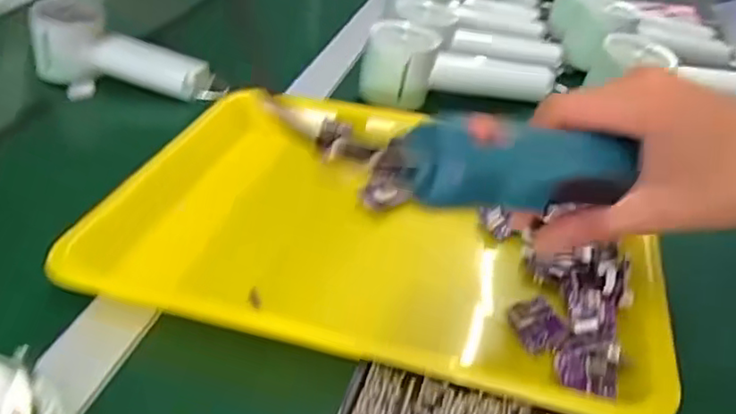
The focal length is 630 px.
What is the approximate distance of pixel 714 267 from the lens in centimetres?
38.1

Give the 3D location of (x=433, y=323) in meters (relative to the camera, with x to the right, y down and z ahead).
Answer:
(0.047, 0.083, 0.449)

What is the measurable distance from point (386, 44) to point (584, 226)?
0.971 ft

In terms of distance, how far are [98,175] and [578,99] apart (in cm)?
51.7

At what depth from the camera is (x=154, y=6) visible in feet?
4.423

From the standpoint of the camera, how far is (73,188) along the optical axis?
0.651 m

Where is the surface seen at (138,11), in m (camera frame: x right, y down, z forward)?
(-0.487, -0.417, 1.334)

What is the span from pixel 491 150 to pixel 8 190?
22.88 inches

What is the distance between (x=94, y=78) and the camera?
60.0 centimetres

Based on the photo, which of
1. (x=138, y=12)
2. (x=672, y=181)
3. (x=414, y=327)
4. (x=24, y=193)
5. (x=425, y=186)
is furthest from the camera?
(x=138, y=12)

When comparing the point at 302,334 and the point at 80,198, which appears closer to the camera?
the point at 302,334

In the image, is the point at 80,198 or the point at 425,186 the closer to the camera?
the point at 425,186

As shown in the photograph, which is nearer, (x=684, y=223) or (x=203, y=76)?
(x=684, y=223)

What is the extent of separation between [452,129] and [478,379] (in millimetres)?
126

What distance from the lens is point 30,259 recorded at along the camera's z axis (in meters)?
0.676

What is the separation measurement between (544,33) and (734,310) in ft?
1.322

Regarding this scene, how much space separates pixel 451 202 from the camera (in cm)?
23.4

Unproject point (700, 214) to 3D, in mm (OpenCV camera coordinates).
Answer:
(153, 3, 288)

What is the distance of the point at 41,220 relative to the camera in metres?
0.661

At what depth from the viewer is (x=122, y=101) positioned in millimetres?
607

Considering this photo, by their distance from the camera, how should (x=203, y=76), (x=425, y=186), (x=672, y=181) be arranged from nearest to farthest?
(x=425, y=186)
(x=672, y=181)
(x=203, y=76)

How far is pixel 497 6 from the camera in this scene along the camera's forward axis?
70.3 centimetres
